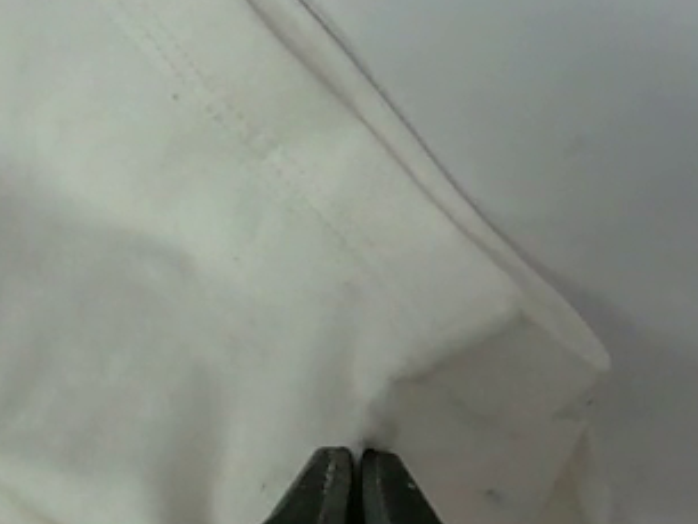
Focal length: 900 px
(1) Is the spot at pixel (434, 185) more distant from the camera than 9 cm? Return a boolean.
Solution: True
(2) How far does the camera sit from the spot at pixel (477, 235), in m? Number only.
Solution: 0.173
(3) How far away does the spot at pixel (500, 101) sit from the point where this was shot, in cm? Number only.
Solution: 17.0
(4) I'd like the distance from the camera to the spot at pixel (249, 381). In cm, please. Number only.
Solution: 17.5
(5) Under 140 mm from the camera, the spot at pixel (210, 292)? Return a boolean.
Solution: False
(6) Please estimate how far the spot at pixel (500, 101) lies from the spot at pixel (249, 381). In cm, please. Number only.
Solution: 7.2
